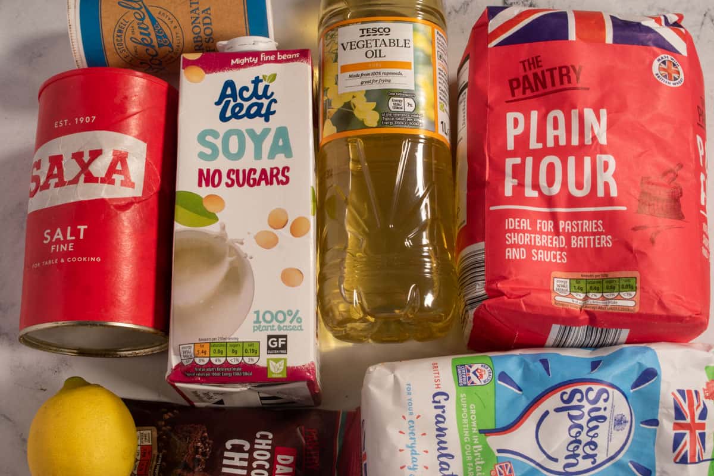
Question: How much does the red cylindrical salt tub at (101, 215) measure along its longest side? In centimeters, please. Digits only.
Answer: 16.1

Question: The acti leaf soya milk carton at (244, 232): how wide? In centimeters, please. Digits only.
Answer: 7.7

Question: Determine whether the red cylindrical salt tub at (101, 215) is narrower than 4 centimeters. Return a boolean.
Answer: False

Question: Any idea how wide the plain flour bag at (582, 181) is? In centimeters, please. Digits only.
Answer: 13.6

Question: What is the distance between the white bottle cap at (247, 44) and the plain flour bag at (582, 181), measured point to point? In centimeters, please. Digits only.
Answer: 20.7

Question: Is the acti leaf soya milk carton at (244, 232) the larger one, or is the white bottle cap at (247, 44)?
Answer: acti leaf soya milk carton

